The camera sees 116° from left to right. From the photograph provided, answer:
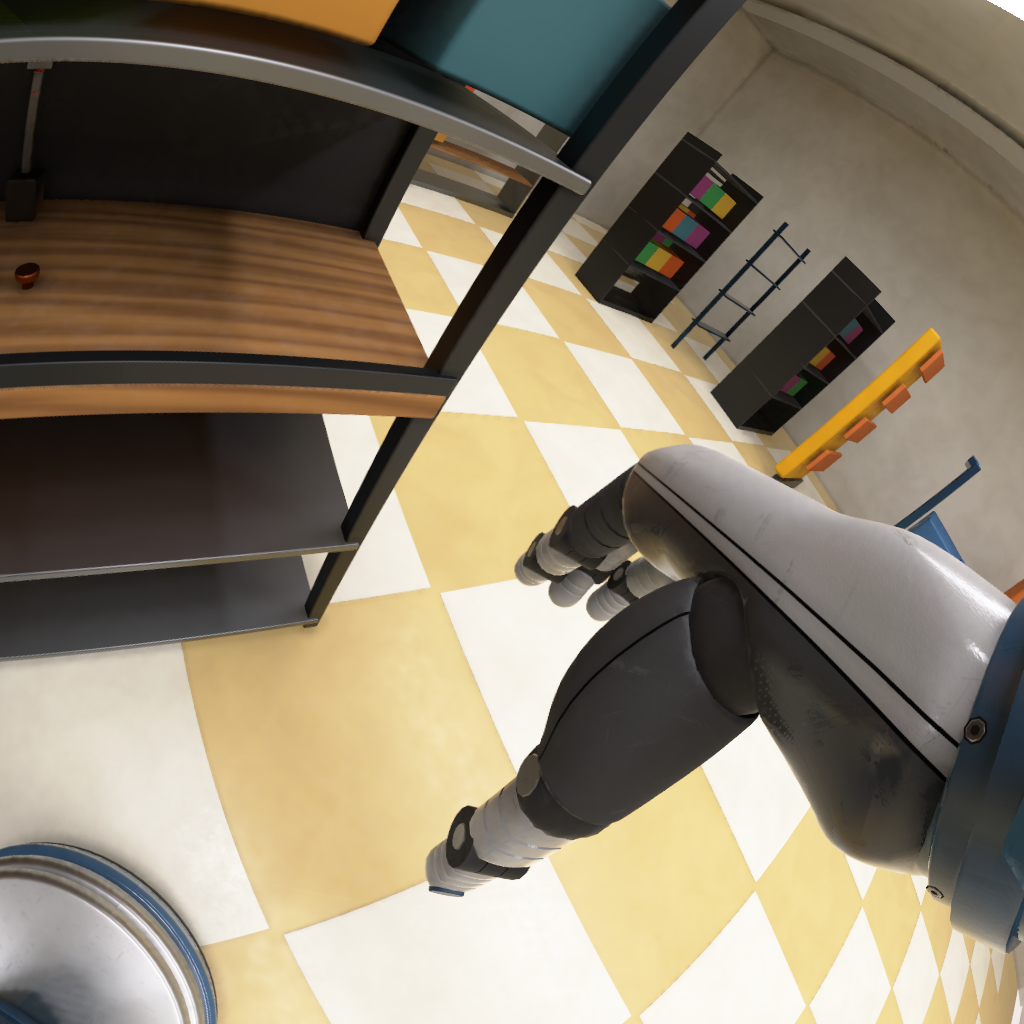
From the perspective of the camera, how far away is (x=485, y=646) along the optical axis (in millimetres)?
1598

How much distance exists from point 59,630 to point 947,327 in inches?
266.69

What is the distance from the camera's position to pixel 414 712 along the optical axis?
52.84 inches

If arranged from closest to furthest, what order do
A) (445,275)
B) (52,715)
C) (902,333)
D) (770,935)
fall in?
1. (52,715)
2. (770,935)
3. (445,275)
4. (902,333)

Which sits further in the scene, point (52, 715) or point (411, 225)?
point (411, 225)

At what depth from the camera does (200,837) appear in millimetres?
840

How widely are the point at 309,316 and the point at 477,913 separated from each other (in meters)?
1.43

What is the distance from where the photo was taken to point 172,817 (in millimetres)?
830

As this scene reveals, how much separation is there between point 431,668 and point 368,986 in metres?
0.94

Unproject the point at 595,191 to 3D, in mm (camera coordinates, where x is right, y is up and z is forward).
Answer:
(1187, 4554, 6152)

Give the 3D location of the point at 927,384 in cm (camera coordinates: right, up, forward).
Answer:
(442.9, 135.9, 401.3)

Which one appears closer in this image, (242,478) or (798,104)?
(242,478)

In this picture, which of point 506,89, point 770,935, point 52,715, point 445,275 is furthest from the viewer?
point 445,275

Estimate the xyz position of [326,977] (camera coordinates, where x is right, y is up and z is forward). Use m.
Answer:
(-0.433, -1.087, 0.771)

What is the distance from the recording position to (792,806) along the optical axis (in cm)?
188.3

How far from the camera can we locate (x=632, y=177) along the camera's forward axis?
610.2cm

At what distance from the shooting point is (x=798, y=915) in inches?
59.19

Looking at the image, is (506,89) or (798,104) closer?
(506,89)

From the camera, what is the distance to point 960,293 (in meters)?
3.53

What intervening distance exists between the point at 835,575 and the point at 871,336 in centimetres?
544.6

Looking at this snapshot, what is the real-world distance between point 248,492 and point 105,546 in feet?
1.04

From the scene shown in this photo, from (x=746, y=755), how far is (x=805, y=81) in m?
7.77

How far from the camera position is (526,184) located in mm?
4279
